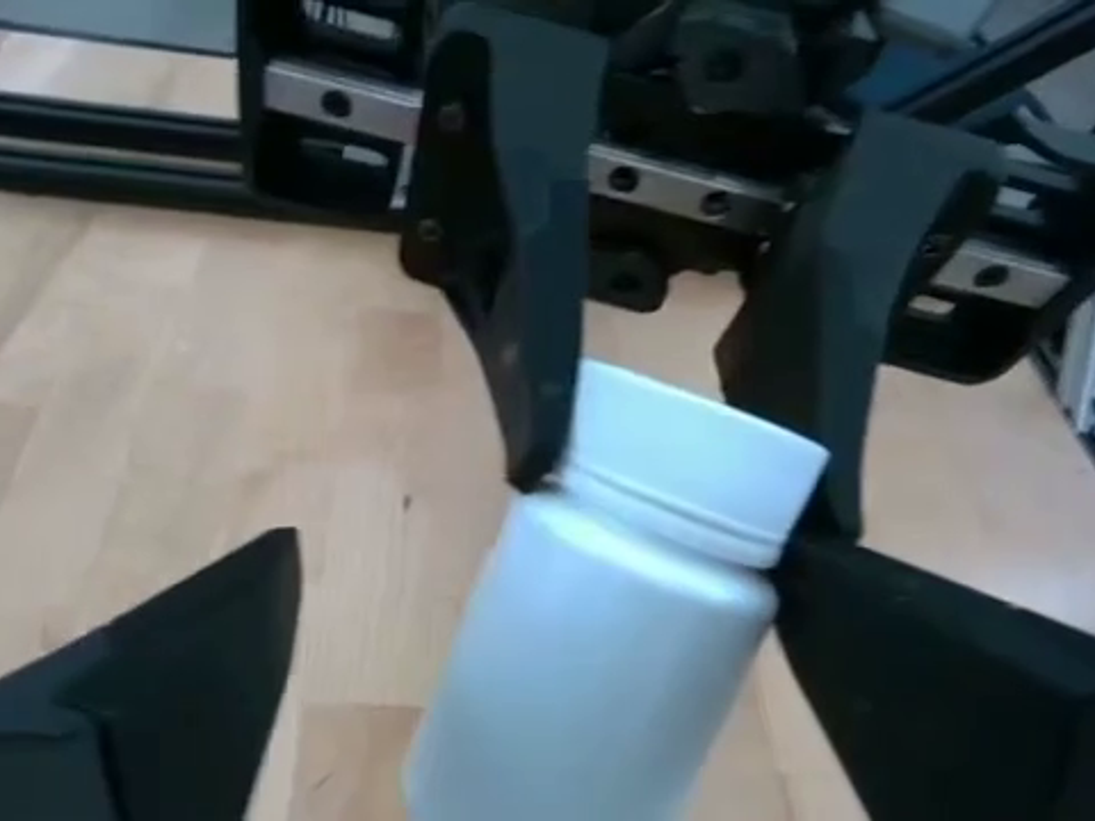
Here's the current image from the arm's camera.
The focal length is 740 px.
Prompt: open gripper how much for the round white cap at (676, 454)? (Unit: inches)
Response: 0.6 in

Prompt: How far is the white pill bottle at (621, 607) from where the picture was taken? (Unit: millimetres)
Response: 88 mm

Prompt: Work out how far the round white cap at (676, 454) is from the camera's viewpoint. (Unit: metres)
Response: 0.088 m

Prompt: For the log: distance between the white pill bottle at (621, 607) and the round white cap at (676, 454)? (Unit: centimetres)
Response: 1.9 cm

